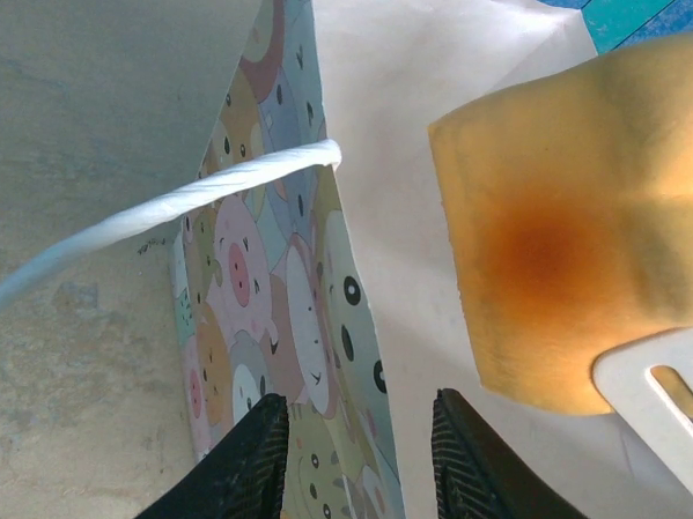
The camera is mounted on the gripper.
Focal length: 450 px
closer to camera (the spot at (636,193) vs the spot at (63,120)):
The spot at (636,193).
the spot at (170,409) distance to camera:
30 cm.
estimated depth of the spot at (248,73):
16 cm.
depth reading for the spot at (358,357):
10 cm.
depth reading for the spot at (125,490):
27 cm.
lens-to-spot at (557,105) distance:
11 cm.
direct distance the spot at (358,357)–the spot at (248,73):
11 cm.
